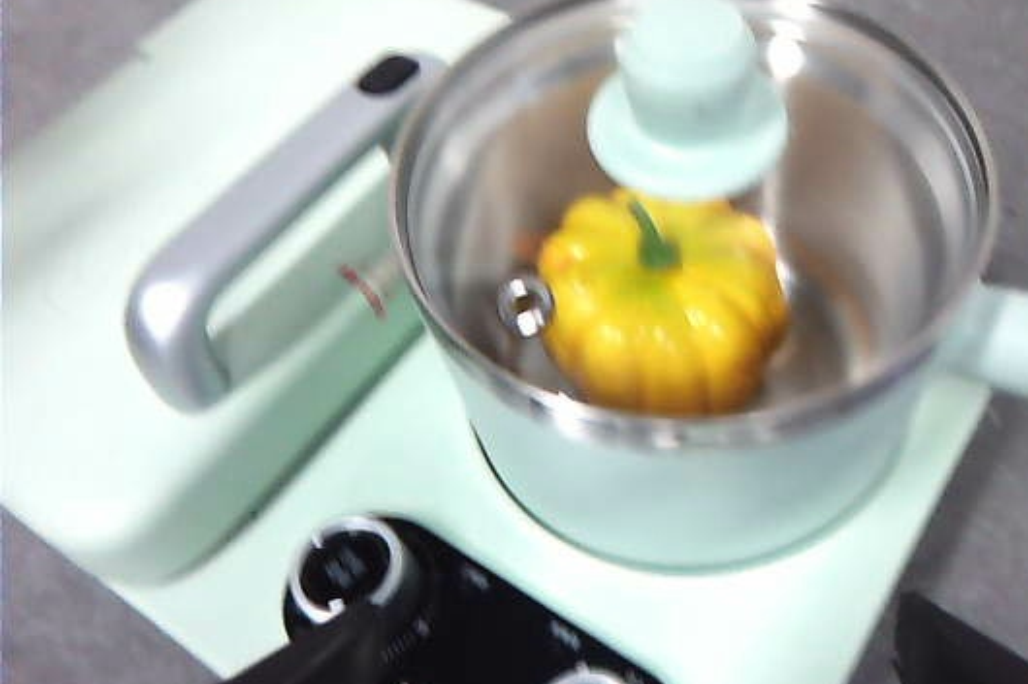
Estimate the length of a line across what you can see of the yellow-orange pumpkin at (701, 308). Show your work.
Actual span ≈ 7.4 cm
Edge pixels: (551, 291), (786, 319)
Span in pixels = √((786 − 551)² + (319 − 291)²) = 237 px
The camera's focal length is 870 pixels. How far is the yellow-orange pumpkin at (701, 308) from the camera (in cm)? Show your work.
Depth = focal length × actual span / span in pixels = 870 × 7.4 / 237 = 27.2 cm
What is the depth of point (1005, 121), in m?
0.437
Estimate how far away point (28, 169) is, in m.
0.332
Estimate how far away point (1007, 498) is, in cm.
33.6
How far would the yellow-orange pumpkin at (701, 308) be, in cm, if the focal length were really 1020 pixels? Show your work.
Depth = focal length × actual span / span in pixels = 1020 × 7.4 / 237 = 31.8 cm
